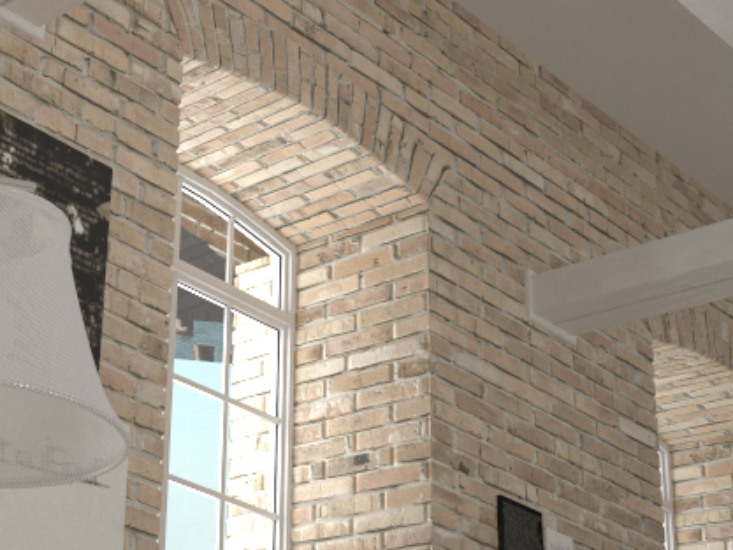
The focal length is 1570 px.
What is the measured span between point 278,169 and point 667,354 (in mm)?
2598

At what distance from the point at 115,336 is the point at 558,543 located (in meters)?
2.52

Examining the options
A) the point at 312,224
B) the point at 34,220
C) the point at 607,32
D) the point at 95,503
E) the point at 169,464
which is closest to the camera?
the point at 34,220

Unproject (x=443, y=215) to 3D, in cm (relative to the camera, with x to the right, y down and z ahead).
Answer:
(29, -23, 661)

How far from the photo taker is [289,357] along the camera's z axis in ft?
21.8

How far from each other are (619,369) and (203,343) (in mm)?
2099

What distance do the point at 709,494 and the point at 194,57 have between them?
4.61 m

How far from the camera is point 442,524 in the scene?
604 centimetres

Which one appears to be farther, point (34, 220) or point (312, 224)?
point (312, 224)

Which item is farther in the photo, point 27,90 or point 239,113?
point 239,113

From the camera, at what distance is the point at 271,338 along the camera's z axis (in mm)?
6656

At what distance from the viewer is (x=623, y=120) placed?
319 inches

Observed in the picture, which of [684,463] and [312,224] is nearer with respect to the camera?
[312,224]

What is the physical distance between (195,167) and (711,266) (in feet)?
6.53

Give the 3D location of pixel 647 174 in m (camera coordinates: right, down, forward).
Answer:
(1.30, -0.47, 8.24)

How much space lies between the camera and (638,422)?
7517mm

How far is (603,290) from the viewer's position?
6.79m

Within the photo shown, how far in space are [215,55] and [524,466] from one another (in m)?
2.16

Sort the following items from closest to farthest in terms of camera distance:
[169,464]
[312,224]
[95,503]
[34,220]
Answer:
[34,220] → [95,503] → [169,464] → [312,224]

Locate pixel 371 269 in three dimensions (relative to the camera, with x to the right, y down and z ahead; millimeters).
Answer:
(15, -20, 6586)

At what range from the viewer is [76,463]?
7.11 ft

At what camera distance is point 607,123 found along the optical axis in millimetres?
8038

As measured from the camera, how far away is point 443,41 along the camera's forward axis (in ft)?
22.9
